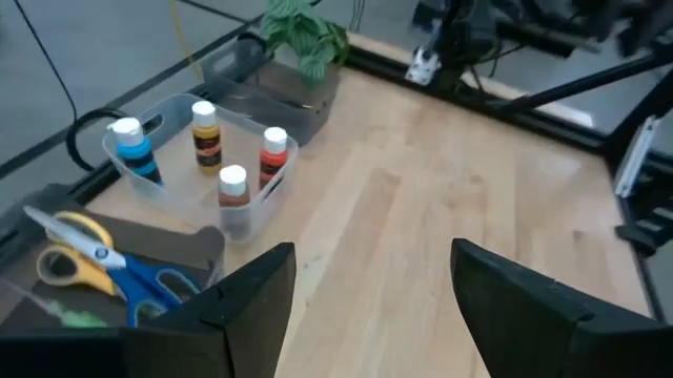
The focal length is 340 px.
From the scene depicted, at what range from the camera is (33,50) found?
77.14 inches

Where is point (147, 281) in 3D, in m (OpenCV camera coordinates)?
(-0.185, 0.086, 0.327)

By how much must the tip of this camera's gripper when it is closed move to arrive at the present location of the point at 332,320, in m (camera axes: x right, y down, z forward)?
(-0.017, 0.122, 0.264)

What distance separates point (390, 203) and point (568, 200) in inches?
12.88

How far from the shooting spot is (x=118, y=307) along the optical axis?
1.110 ft

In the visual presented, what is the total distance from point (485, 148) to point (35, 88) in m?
2.226

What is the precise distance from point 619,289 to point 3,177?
2.014 metres

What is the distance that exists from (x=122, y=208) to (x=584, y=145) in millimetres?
826

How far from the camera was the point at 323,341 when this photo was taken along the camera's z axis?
0.357 metres

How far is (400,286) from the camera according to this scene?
417 mm

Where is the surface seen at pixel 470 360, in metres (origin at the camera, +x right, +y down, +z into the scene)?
(0.144, 0.184, 0.370)

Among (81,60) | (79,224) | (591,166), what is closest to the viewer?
(79,224)

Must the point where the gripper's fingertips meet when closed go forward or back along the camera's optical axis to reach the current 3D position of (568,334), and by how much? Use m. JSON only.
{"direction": "back", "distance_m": 0.051}

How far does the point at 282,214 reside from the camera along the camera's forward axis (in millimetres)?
459

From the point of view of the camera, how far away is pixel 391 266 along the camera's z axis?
0.433 metres

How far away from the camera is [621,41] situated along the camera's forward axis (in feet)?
1.168

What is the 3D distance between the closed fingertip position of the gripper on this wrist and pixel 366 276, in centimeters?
32.0

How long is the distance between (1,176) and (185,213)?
1.552m

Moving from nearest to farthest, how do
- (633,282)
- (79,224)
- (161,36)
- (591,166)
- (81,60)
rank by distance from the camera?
(79,224)
(633,282)
(591,166)
(81,60)
(161,36)

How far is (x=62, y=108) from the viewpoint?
1.702 metres

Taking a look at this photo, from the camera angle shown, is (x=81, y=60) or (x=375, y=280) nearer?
(x=375, y=280)

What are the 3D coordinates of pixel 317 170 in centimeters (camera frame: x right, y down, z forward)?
(-3.4, -3.4, 52.5)

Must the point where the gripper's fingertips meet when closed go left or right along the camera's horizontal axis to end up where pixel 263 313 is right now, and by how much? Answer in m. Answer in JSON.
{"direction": "left", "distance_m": 0.027}

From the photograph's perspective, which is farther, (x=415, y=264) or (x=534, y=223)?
(x=534, y=223)

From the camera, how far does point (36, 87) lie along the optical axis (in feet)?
5.806

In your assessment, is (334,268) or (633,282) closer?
(334,268)

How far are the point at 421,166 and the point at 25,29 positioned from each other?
2.725 metres
